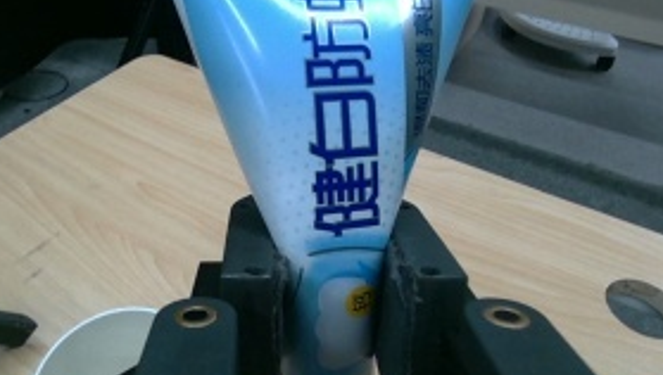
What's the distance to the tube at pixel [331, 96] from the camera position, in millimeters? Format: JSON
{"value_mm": 76}
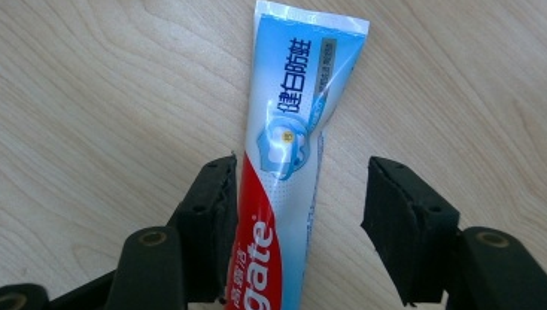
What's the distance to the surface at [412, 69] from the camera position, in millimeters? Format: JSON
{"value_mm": 185}
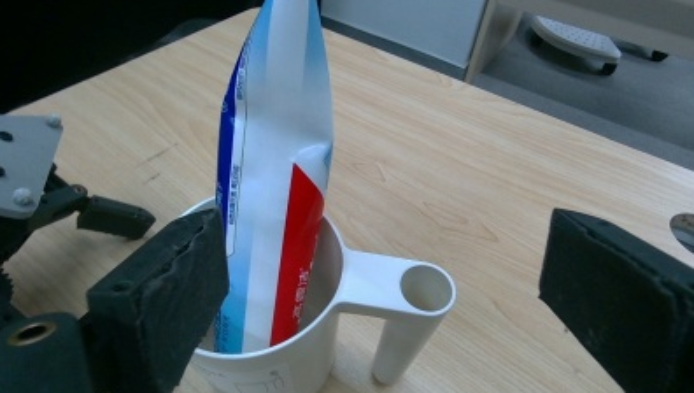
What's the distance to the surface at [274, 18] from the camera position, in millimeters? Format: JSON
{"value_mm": 129}
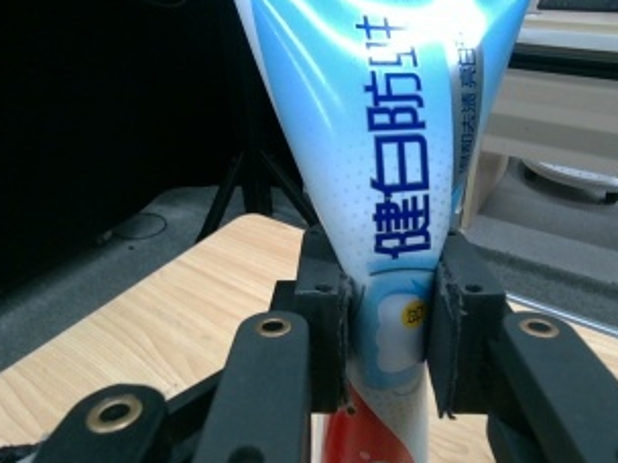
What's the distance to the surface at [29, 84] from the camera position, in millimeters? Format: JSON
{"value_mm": 1226}
